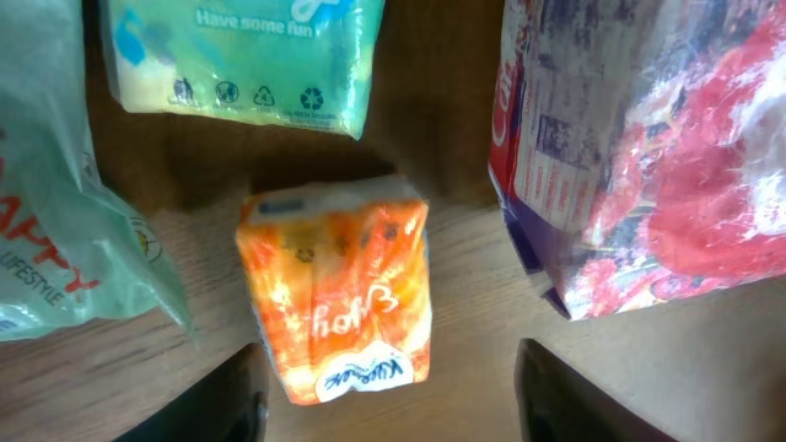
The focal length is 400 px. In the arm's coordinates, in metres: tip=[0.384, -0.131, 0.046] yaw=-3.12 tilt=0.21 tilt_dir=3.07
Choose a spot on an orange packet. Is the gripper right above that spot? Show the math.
Orange packet: pixel (332, 237)
Spot straight below the gripper: (374, 296)
Gap right in the picture ~ -0.012 m
Gap up in the picture ~ 0.022 m
Picture right, in the arm's axes = (cos(yaw), sin(yaw)) = (cos(-3.12), sin(-3.12)) = (-1.000, -0.022)
Picture up, in the arm's axes = (-sin(yaw), cos(yaw)) = (0.022, -1.000)
Move = gap right * picture right + gap up * picture up = -0.012 * (-1.000, -0.022) + 0.022 * (0.022, -1.000) = (0.012, -0.022) m
Target = tip + move = (0.384, -0.131) + (0.012, -0.022) = (0.396, -0.153) m
Length of the move = sqrt(0.012**2 + (-0.022)**2) = 0.025 m
Lined up (within 0.02 m)? 0.025 >= 0.02, so no
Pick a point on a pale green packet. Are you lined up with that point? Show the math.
Pale green packet: pixel (254, 62)
Spot straight below the gripper: (374, 296)
Gap right in the picture ~ -0.025 m
Gap up in the picture ~ 0.066 m
Picture right, in the arm's axes = (cos(yaw), sin(yaw)) = (cos(-3.12), sin(-3.12)) = (-1.000, -0.022)
Picture up, in the arm's axes = (-sin(yaw), cos(yaw)) = (0.022, -1.000)
Move = gap right * picture right + gap up * picture up = -0.025 * (-1.000, -0.022) + 0.066 * (0.022, -1.000) = (0.026, -0.065) m
Target = tip + move = (0.384, -0.131) + (0.026, -0.065) = (0.410, -0.196) m
Length of the move = sqrt(0.026**2 + (-0.065)**2) = 0.070 m
Lined up (within 0.02 m)? 0.070 >= 0.02, so no
